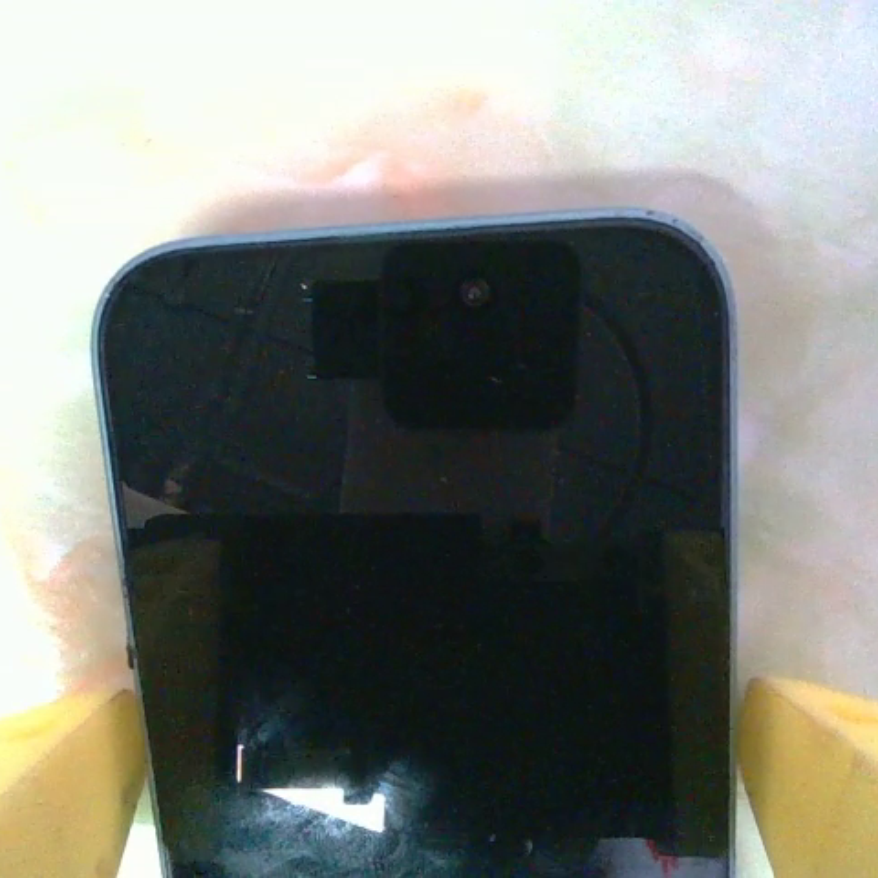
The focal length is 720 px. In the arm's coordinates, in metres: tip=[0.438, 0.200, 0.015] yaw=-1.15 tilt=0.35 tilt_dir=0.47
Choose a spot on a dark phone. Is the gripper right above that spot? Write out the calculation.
Dark phone: pixel (423, 549)
Spot straight below the gripper: (440, 719)
Offset right in the picture ≈ -0.001 m
Offset up in the picture ≈ 0.024 m
Picture right, in the arm's axes = (cos(yaw), sin(yaw)) = (cos(-1.15), sin(-1.15)) = (0.408, -0.913)
Picture up, in the arm's axes = (-sin(yaw), cos(yaw)) = (0.913, 0.408)
Move = offset right · picture right + offset up · picture up = -0.001 · (0.408, -0.913) + 0.024 · (0.913, 0.408) = (0.022, 0.011) m
Target = tip + move = (0.438, 0.200) + (0.022, 0.011) = (0.460, 0.211) m
Length of the move = √(0.022² + 0.011²) = 0.025 m
Lined up (within 0.02 m)? 0.025 ≥ 0.02, so no
